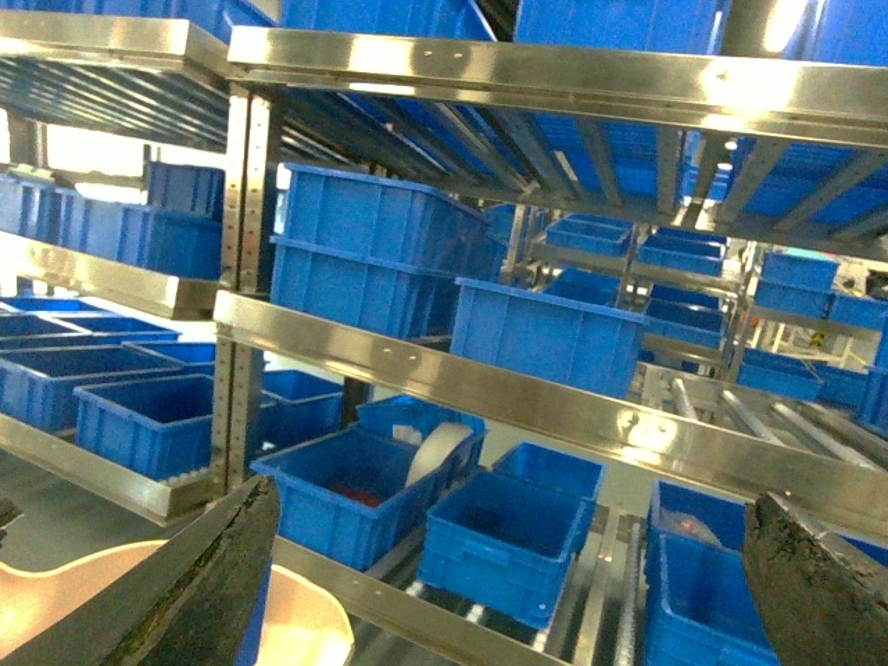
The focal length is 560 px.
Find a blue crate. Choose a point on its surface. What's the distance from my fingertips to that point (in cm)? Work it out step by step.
Where the fingertips would meet: at (503, 470), depth ≈ 10.1 cm
Blue crate: at (491, 568), depth ≈ 127.7 cm
Ahead = object depth - fingertip depth = 127.7 - 10.1 = 117.6 cm
Right of the fingertips ≈ 7.9 cm
Down from the fingertips ≈ 49.2 cm
Straight-line distance = √(ahead² + right² + down²) = √(117.6² + 7.9² + 49.2²) = 127.7 cm
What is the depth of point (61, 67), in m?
1.529
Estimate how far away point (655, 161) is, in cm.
130.7
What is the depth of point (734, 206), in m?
1.440
